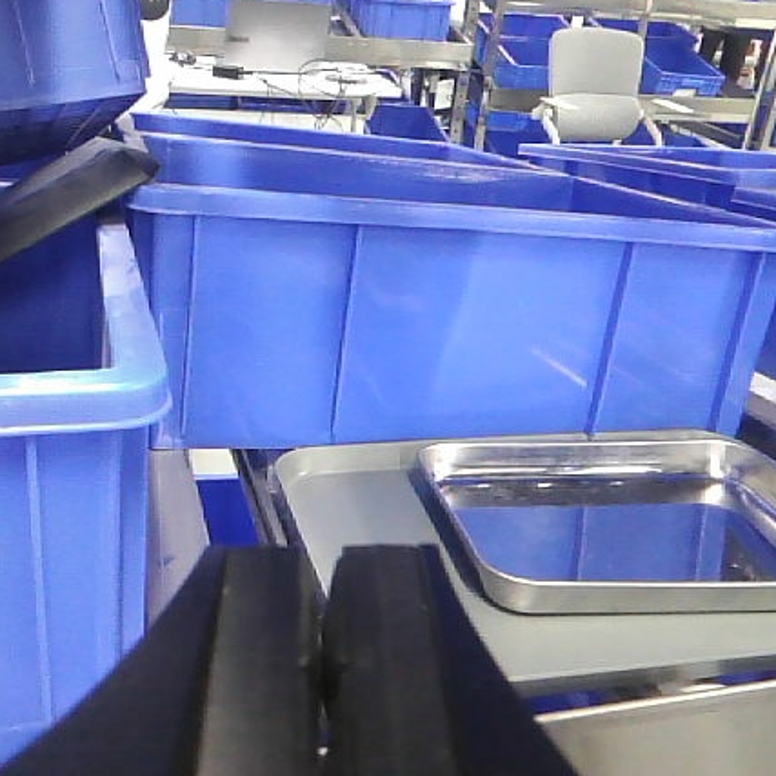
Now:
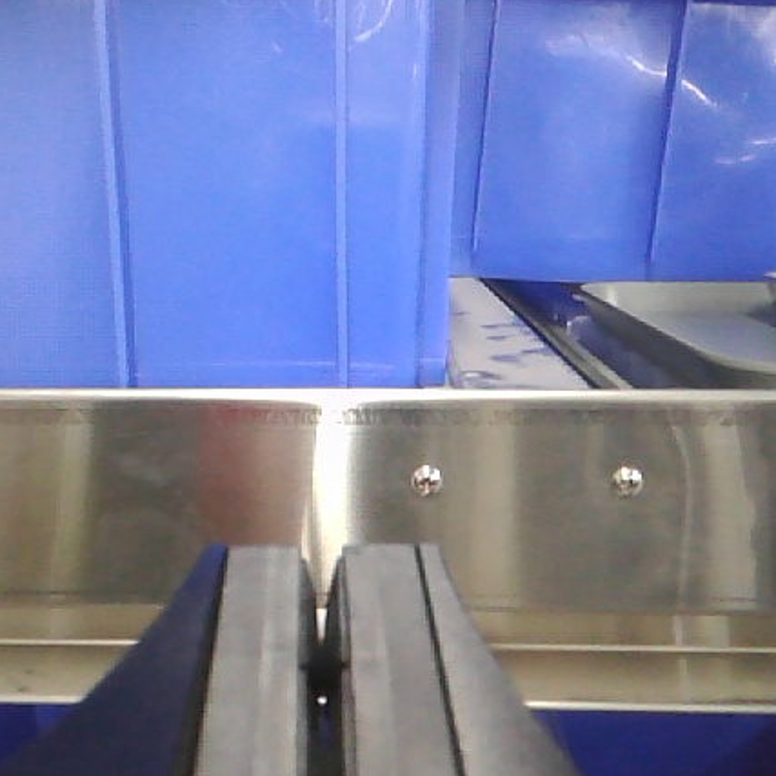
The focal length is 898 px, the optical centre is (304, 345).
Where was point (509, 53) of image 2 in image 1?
[215, 265]
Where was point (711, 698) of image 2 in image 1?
out of view
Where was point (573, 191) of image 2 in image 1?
[269, 375]
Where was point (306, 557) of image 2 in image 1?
out of view
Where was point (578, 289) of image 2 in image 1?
[272, 474]
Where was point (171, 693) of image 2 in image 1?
on the gripper
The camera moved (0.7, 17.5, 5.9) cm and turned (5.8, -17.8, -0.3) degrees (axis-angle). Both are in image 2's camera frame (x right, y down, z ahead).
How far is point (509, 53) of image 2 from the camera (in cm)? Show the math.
Match in image 1: (215, 265)
Lens distortion: small
With the camera's turn undone = (215, 265) rotated by (-5.8, 17.8, 0.3) degrees = (497, 357)
Parallax in y = 357 - 53 = 304 px
Pixels from centre = 357 - 345 = 12 px
Depth = (focal length * move down - pixels from centre * move ahead) / parallax = (898 * 17.5 - 12 * 5.9) / 304 = (15715 - 70.8) / 304 = 15644.2 / 304 = 51.5 cm
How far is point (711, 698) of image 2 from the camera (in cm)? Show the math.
Match in image 1: out of view, so can't triangulate
Depth by eye ≈ 26.6 cm
